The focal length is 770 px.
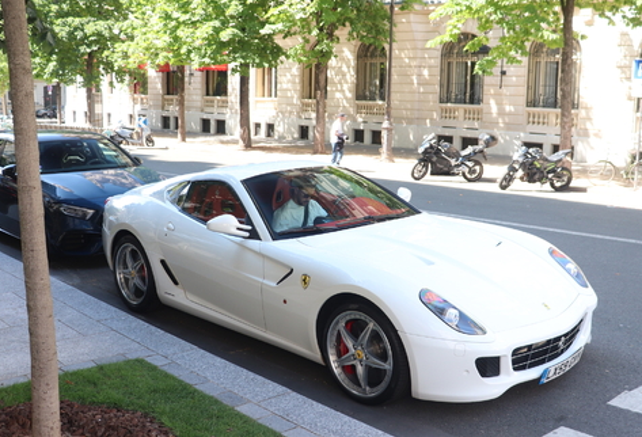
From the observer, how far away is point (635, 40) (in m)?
24.6

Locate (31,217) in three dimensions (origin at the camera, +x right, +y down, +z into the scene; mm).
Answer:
(-1364, -4, 3706)

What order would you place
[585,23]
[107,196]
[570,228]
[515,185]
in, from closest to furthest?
[107,196] → [570,228] → [515,185] → [585,23]

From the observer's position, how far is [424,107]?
31.8 m

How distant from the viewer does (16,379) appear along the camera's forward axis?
524 centimetres

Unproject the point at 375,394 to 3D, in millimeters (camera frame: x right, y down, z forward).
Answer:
(352, 1135, 5011)

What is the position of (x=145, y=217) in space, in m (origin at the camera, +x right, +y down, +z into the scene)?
(-1.58, -0.01, 7.05)

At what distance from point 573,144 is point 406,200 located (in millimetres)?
20795

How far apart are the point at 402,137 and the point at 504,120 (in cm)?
492

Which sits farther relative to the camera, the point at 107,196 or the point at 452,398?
the point at 107,196

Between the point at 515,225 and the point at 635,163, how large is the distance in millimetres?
7778

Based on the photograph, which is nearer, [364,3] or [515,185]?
[515,185]

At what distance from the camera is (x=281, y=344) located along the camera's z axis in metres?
5.67

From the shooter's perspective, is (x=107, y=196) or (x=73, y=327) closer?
(x=73, y=327)

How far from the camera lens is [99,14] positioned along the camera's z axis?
38.2m

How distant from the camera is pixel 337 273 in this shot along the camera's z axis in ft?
16.8

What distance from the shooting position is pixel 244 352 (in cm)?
632

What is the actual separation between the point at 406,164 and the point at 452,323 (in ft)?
67.4

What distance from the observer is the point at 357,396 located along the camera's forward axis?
5129mm

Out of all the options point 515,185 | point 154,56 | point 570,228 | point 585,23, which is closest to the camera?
point 570,228

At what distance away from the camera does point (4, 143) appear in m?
11.1

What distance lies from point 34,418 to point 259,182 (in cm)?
288

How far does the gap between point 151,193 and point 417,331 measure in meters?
3.55
